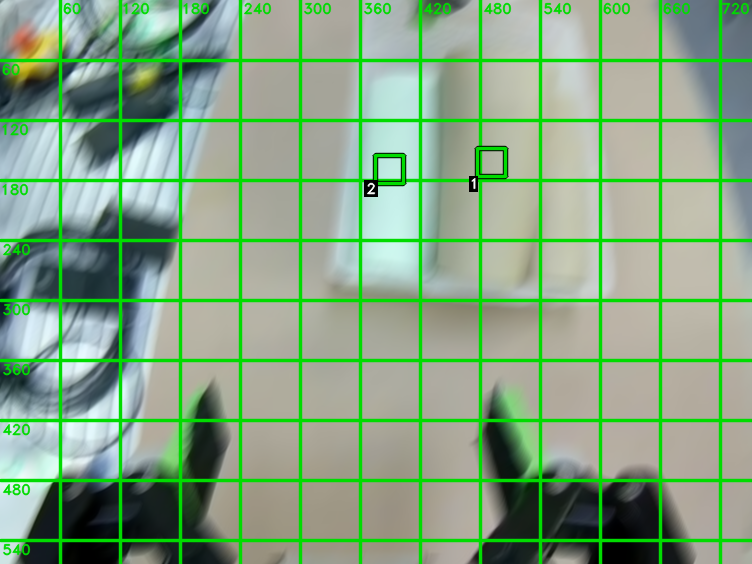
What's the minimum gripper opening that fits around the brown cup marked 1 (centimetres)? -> 7.4 cm
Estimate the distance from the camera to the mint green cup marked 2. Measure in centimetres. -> 35.3 cm
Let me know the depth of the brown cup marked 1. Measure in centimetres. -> 30.6 cm
